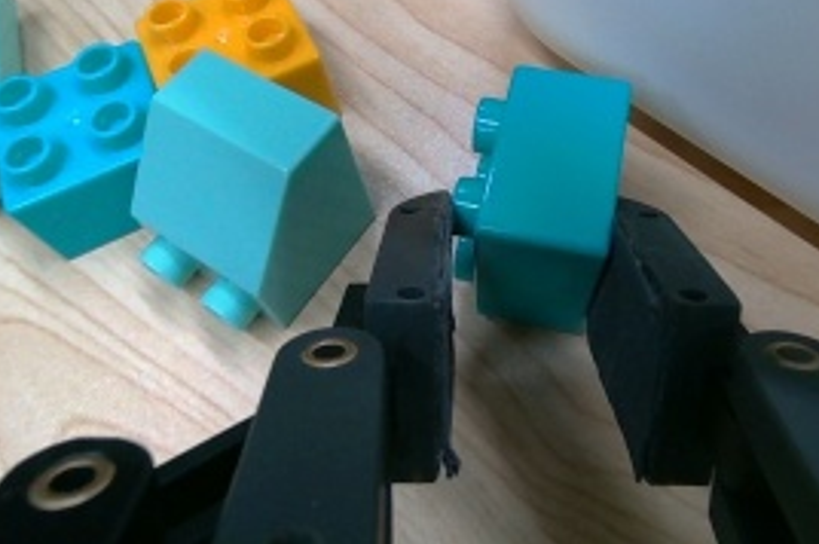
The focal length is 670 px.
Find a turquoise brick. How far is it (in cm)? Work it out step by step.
Position in the image: (252, 203)
Opposite edges: (148, 129), (341, 258)
Span in the image = √((341 - 148)² + (258 - 129)²) = 232 px
Actual span ≈ 4.0 cm
Depth = focal length · actual span / span in the image = 670 · 4.0 / 232 = 11.6 cm
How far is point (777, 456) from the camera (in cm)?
6.0
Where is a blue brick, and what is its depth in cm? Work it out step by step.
Position in the image: (68, 114)
Opposite edges: (65, 67), (94, 248)
Span in the image = √((94 - 65)² + (248 - 67)²) = 183 px
Actual span ≈ 3.7 cm
Depth = focal length · actual span / span in the image = 670 · 3.7 / 183 = 13.5 cm
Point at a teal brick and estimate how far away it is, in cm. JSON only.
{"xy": [536, 200], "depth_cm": 8.8}
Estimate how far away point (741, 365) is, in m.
0.070
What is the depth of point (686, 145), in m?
0.136
